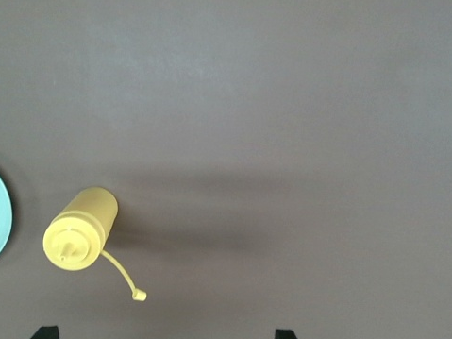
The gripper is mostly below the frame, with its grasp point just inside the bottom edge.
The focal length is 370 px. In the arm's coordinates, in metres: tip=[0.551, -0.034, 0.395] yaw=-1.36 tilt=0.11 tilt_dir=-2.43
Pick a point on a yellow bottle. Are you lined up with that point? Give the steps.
Yellow bottle: at (75, 235)
Going straight down, the gripper lands at: (170, 187)
Offset right in the picture ~ -0.101 m
Offset up in the picture ~ -0.021 m
Picture right, in the arm's axes = (cos(yaw), sin(yaw)) = (cos(-1.36), sin(-1.36)) = (0.209, -0.978)
Picture up, in the arm's axes = (-sin(yaw), cos(yaw)) = (0.978, 0.209)
Move = offset right * picture right + offset up * picture up = -0.101 * (0.209, -0.978) + (-0.021) * (0.978, 0.209) = (-0.042, 0.094) m
Goal = tip + move = (0.551, -0.034) + (-0.042, 0.094) = (0.509, 0.060) m
Distance to move = sqrt((-0.042)**2 + 0.094**2) = 0.103 m
Lined up (within 0.02 m)? 0.103 >= 0.02, so no
